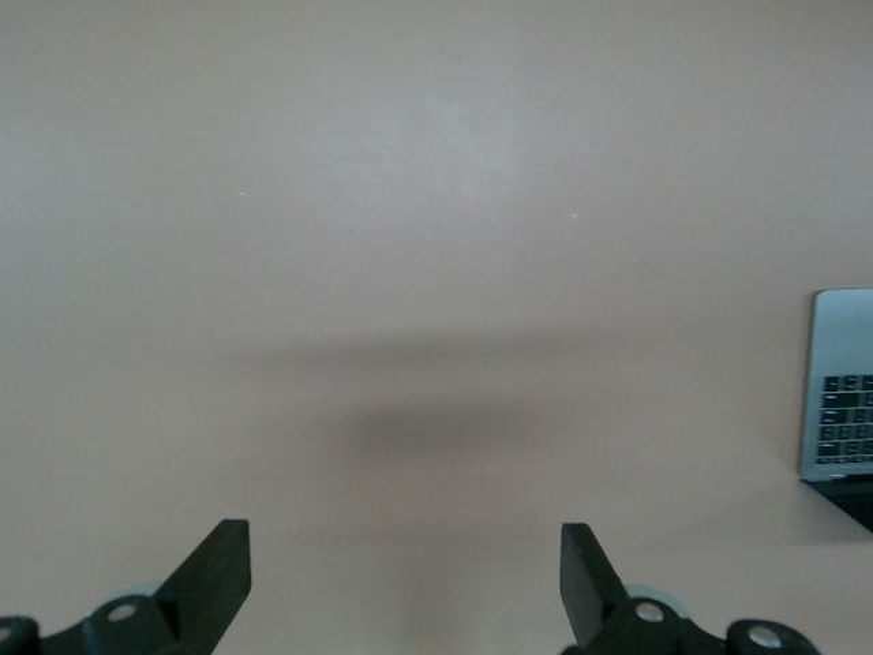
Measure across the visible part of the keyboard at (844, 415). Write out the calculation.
True size ≈ 9.8 cm
Endpoints: (844, 375), (844, 463)
Size in pixels = 463 − 375 = 88 px
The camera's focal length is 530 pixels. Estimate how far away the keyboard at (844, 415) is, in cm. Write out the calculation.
Distance from the camera = focal length × true size ÷ size in pixels = 530 × 9.8 ÷ 88 = 59.0 cm
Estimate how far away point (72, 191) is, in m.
0.514
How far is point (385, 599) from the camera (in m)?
0.601
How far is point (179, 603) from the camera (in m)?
0.113
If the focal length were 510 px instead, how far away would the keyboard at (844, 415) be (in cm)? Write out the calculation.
Distance from the camera = focal length × true size ÷ size in pixels = 510 × 9.8 ÷ 88 = 56.8 cm
